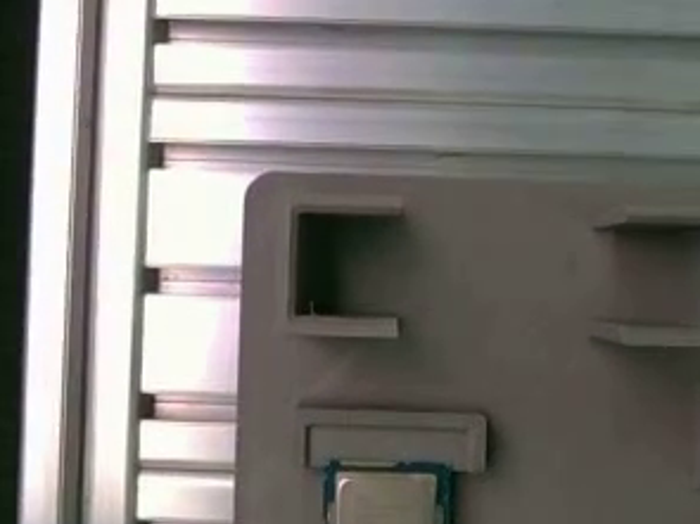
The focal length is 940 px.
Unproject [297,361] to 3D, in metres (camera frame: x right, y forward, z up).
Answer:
(-0.016, 0.291, -0.031)

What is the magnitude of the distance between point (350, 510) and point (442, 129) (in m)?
0.12

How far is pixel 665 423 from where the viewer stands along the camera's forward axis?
0.29m

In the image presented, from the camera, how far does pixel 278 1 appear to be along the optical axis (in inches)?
11.76

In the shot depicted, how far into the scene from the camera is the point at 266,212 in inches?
11.56

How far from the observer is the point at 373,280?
29.1 centimetres

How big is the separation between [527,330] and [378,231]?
0.06 metres

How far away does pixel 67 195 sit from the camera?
0.979ft

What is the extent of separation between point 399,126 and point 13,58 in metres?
1.00

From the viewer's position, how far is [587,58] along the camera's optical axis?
29.8 cm

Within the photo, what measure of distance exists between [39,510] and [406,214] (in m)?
0.15

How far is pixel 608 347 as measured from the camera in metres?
0.29

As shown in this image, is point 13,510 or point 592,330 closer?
point 592,330

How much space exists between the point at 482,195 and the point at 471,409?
66mm

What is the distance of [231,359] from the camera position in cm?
29.8

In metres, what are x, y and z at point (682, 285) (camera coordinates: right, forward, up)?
(0.101, 0.285, -0.007)

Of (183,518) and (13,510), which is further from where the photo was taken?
(13,510)

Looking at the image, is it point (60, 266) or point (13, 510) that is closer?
point (60, 266)

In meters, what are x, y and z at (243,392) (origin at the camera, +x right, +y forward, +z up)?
(-0.033, 0.292, -0.040)

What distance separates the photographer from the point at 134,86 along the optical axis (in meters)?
0.30

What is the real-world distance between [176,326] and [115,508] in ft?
0.20
